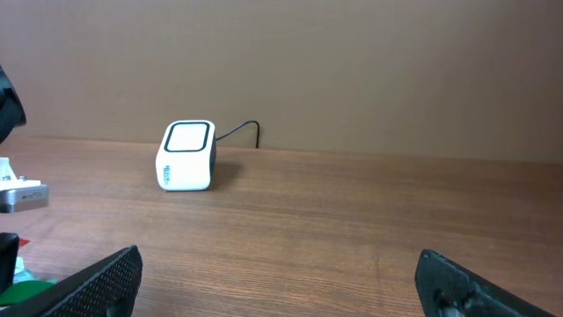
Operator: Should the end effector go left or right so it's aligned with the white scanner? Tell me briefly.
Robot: Looks like left.
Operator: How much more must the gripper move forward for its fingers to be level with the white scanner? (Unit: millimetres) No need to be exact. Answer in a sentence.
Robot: That'd be 359 mm.
